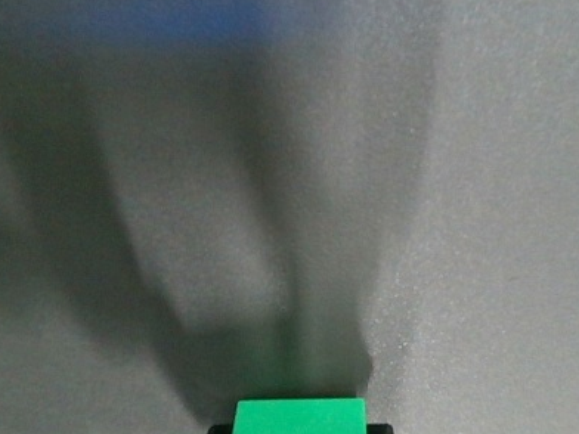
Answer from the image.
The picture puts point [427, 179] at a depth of 125 millimeters.
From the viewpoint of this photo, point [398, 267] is 136 millimeters away.
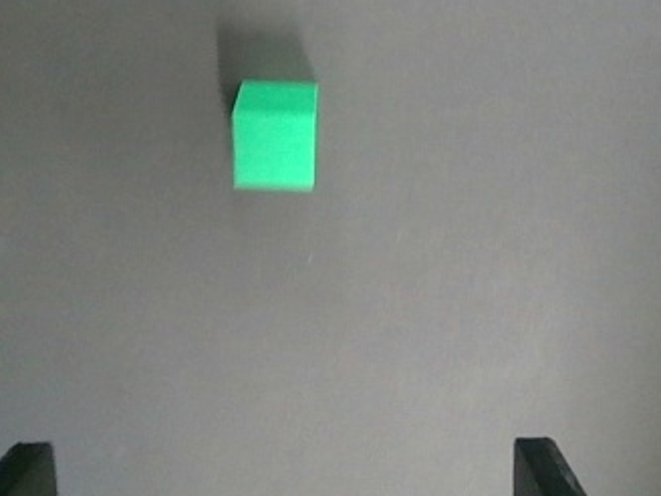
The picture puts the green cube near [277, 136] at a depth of 326 millimeters.
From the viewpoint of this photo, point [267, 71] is 344 millimeters away.
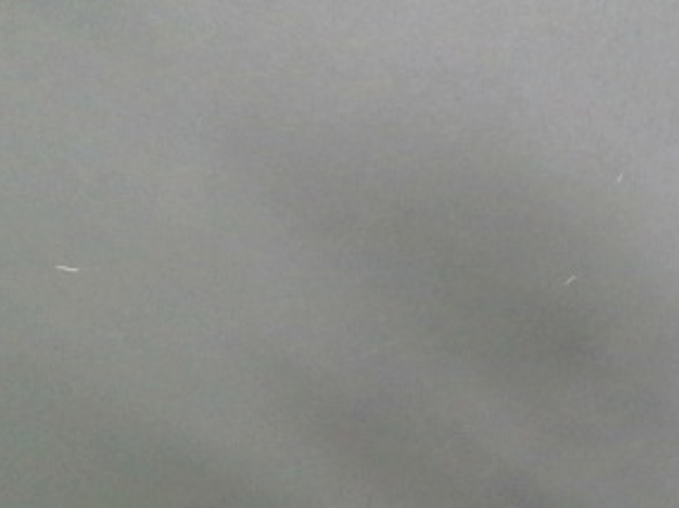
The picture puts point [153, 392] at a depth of 428 millimeters.
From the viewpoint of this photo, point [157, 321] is 416 millimeters away.
